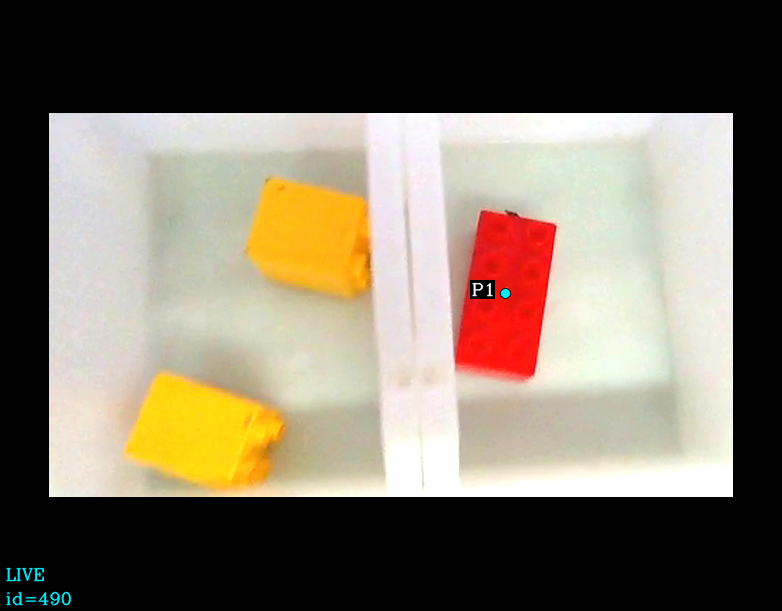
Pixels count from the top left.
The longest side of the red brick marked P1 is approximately 0.064 meters.
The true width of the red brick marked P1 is 0.032 meters.
